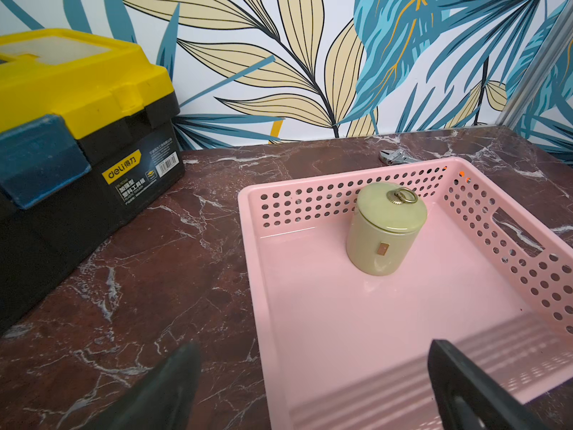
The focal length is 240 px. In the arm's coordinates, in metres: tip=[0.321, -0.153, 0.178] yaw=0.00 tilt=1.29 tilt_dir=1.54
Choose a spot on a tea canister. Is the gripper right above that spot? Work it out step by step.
Tea canister: pixel (382, 235)
Spot straight below the gripper: (291, 424)
Error right in the image ≈ 0.084 m
Error up in the image ≈ 0.141 m
Image right, in the arm's axes = (cos(yaw), sin(yaw)) = (cos(0.00), sin(0.00)) = (1.000, 0.000)
Image up, in the arm's axes = (-sin(yaw), cos(yaw)) = (0.000, 1.000)
Move = error right × image right + error up × image up = 0.084 × (1.000, 0.000) + 0.141 × (0.000, 1.000) = (0.084, 0.141) m
New position = tip + move = (0.321, -0.153) + (0.084, 0.141) = (0.405, -0.012) m
Length of the move = √(0.084² + 0.141²) = 0.164 m
Lined up (within 0.02 m)? 0.164 ≥ 0.02, so no
